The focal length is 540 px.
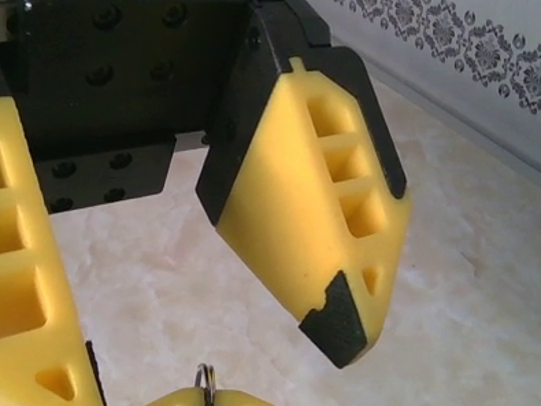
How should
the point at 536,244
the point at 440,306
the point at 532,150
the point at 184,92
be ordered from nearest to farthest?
the point at 184,92
the point at 440,306
the point at 536,244
the point at 532,150

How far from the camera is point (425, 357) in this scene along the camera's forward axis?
0.436m

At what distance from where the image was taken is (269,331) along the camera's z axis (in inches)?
18.09

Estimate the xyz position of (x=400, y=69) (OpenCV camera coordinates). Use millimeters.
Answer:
(161, -167, 700)

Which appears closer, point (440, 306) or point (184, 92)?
point (184, 92)

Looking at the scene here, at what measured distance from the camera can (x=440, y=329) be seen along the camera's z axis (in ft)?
1.478

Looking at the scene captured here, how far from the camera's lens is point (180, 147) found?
0.165 m

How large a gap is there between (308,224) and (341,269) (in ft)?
0.045

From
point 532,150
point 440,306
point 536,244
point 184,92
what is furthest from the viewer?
point 532,150

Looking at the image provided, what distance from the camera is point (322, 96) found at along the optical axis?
128 mm

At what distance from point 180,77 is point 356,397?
342 millimetres

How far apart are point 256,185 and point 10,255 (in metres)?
0.070

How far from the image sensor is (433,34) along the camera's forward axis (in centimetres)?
62.7

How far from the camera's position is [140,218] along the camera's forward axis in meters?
0.558

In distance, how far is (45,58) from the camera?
114mm

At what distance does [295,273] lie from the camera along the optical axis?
131 mm

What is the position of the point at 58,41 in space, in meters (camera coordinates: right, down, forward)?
(-0.046, -0.035, 0.113)

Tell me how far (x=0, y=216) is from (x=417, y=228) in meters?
0.473

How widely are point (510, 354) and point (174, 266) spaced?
0.958 ft

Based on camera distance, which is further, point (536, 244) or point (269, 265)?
point (536, 244)

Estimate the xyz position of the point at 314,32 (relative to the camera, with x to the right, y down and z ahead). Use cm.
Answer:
(1.0, -4.2, 13.5)

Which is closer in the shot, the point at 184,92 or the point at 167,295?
the point at 184,92

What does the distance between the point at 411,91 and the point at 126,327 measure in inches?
17.32
